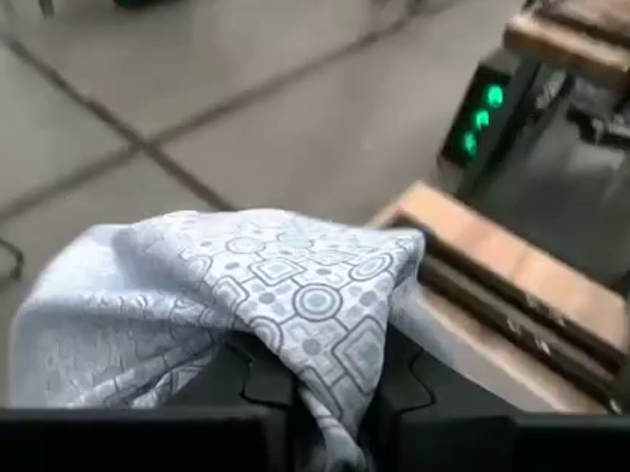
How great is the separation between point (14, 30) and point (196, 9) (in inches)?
44.97

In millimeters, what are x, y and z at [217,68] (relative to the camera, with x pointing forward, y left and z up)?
(2675, 551, 939)

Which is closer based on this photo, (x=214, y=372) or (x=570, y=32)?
(x=214, y=372)

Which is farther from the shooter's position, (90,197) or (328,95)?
(328,95)

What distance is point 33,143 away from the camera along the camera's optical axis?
1.990 m

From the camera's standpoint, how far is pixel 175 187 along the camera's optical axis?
1.949 metres

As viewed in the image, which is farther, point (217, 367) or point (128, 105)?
point (128, 105)

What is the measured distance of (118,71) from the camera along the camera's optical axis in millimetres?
2503

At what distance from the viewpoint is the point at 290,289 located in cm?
8.5

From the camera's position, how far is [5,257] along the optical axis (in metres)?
1.577

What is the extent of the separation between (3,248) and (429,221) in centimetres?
153.5

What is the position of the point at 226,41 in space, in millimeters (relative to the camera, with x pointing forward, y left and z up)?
(2925, 547, 1192)

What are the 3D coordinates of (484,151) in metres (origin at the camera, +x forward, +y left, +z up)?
(1.738, -0.577, 0.293)

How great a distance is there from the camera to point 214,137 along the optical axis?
222.6 cm

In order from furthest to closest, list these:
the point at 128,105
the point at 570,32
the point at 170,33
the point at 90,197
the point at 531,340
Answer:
1. the point at 170,33
2. the point at 128,105
3. the point at 90,197
4. the point at 570,32
5. the point at 531,340

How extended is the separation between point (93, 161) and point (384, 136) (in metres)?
1.371

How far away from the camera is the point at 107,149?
204.2cm

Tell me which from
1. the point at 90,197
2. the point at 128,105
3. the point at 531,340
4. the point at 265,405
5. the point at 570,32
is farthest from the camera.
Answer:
the point at 128,105

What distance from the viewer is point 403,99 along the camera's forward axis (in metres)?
2.731

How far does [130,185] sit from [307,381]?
6.550 feet

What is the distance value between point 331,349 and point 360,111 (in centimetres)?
259.7

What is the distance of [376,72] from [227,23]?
3.418ft

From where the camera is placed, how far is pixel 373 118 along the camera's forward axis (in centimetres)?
255.7
